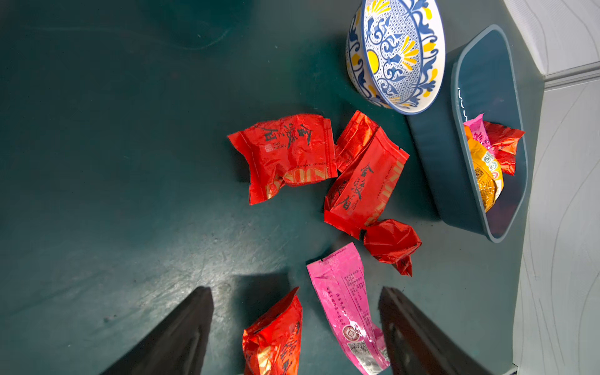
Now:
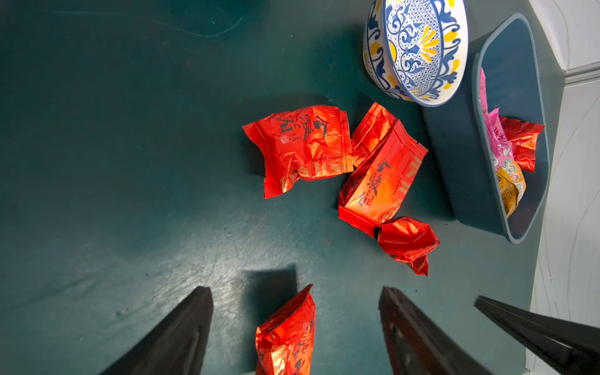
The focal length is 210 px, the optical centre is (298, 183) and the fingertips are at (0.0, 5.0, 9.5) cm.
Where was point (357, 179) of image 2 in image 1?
[341, 184]
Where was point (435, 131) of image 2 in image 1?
[420, 136]
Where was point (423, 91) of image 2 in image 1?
[404, 99]
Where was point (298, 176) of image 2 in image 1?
[283, 182]
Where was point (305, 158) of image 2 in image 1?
[289, 165]
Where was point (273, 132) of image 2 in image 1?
[258, 140]
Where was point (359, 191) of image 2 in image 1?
[344, 195]
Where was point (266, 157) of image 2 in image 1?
[251, 165]
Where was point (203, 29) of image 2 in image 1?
[190, 42]
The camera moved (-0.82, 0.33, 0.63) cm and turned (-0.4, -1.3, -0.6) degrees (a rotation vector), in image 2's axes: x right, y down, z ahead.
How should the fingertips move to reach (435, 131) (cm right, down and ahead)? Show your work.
In image 1: (420, 136)
Lens distortion: small
Without the rotation = (420, 136) rotated by (0.4, 1.3, 0.6) degrees = (427, 135)
Parallax in x = 427 - 435 = -8 px, too small to triangulate
Depth ≈ 25.2 cm
Right of the camera ≈ 16.5 cm
Down from the camera ≈ -5.8 cm
From the fingertips = (right, down, depth) - fingertips = (16.5, -5.8, 25.2) - (0.0, 5.0, 9.5) = (16.5, -10.8, 15.7) cm
Would the fingertips close on that exact spot? no
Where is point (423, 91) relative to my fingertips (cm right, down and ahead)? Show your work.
In image 1: (404, 99)
Lens distortion: small
Without the rotation = (404, 99) rotated by (0.4, 1.3, 0.6) degrees = (411, 97)
Parallax in x = 411 - 423 = -12 px
Pixels from centre = 411 - 298 = 113 px
Depth = (focal length * move right - pixels from centre * move ahead) / parallax = (210 * (-0.82) - 113 * 0.63) / (-12) = (-172.2 - 71.19) / (-12) = -243.39 / (-12) = 20.3 cm
Right of the camera ≈ 12.2 cm
Down from the camera ≈ -8.3 cm
From the fingertips = (right, down, depth) - fingertips = (12.2, -8.3, 20.3) - (0.0, 5.0, 9.5) = (12.2, -13.3, 10.8) cm
Would the fingertips close on that exact spot? no
